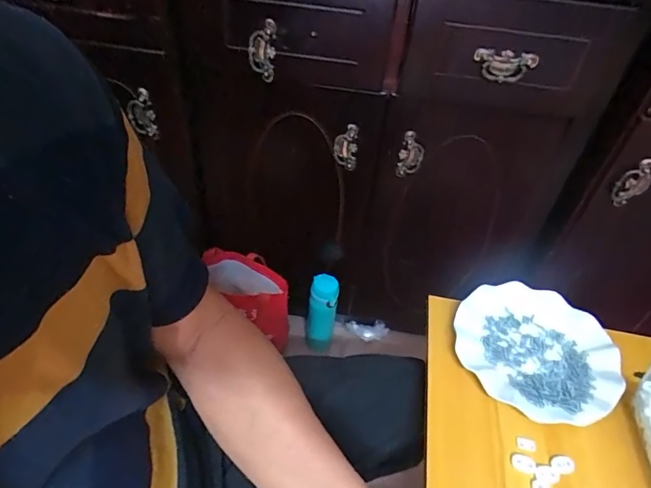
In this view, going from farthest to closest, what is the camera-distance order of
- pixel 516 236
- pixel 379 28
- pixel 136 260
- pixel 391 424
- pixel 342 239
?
pixel 342 239
pixel 516 236
pixel 379 28
pixel 391 424
pixel 136 260

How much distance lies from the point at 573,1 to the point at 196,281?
59.2 cm

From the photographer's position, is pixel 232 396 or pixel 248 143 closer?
pixel 232 396

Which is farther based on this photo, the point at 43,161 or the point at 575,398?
the point at 575,398

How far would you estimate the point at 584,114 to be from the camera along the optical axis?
0.671 metres

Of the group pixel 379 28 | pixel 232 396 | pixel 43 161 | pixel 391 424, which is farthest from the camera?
pixel 379 28

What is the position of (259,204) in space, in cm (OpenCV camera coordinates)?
(-14.8, -8.8, 99.8)

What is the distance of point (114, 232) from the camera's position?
0.267 metres

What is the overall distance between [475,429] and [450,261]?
52.9cm

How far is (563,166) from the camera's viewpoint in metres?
0.728

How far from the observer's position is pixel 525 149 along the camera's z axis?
0.722 meters

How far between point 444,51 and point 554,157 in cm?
25.7

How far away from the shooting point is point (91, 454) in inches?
11.49

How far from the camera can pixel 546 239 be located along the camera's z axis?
848 mm

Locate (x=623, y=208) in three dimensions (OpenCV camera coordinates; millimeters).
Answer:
(507, -60, 753)

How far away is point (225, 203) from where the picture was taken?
3.332 feet

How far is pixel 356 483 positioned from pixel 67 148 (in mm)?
301

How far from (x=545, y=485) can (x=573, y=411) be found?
87mm

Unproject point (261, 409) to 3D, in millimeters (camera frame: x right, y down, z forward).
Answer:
(-53, 138, 370)

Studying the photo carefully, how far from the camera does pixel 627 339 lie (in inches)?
22.22

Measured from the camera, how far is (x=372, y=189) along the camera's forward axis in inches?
34.30

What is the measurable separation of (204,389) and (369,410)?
0.268 metres
